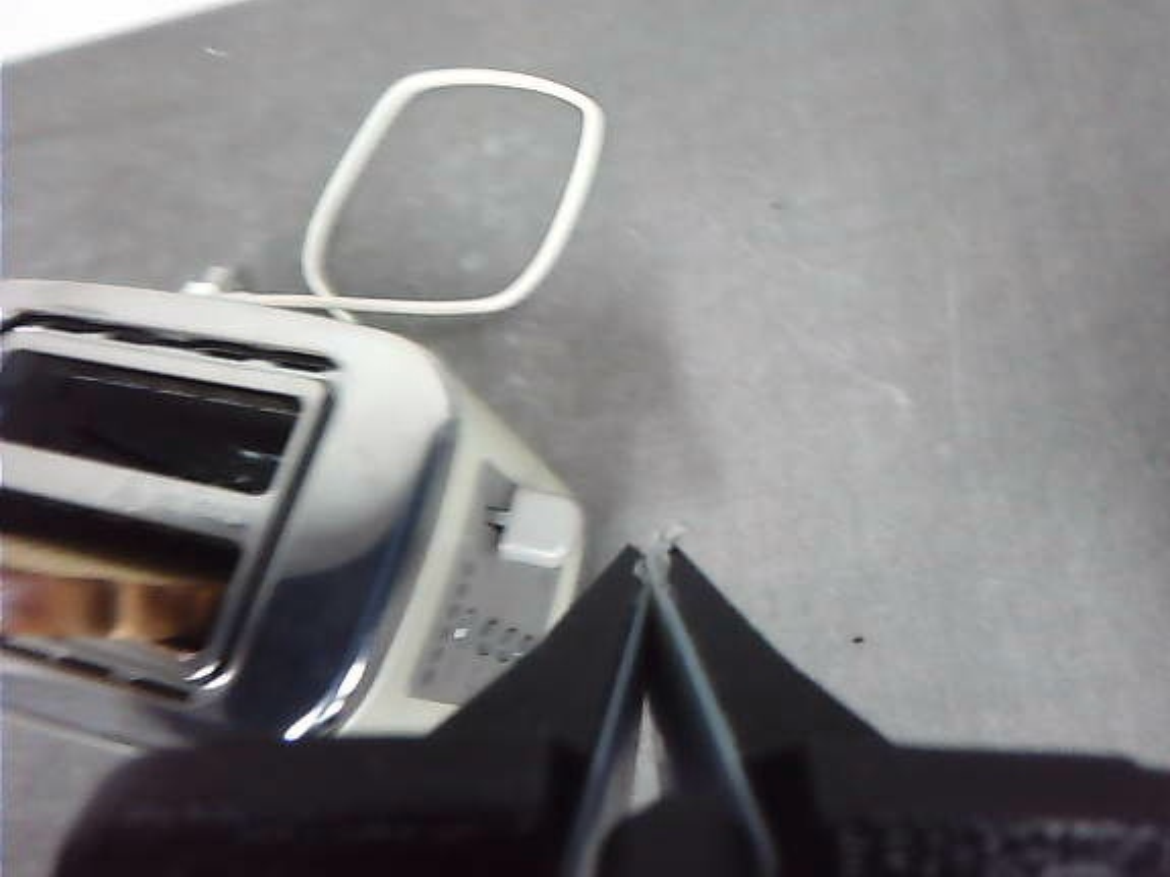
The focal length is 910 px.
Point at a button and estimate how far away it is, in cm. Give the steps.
Position in the image: (534, 528)
Edge pixels: (506, 523), (580, 537)
Size in the image = sqrt((580 - 506)^2 + (537 - 523)^2) = 75 px
Actual size: about 2.8 cm
Distance = focal length * actual size / size in the image = 910 * 2.8 / 75 = 34.0 cm
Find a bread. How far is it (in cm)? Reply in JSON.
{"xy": [102, 609], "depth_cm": 27.8}
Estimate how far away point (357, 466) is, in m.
0.311
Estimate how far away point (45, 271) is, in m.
0.624
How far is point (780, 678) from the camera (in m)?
0.092
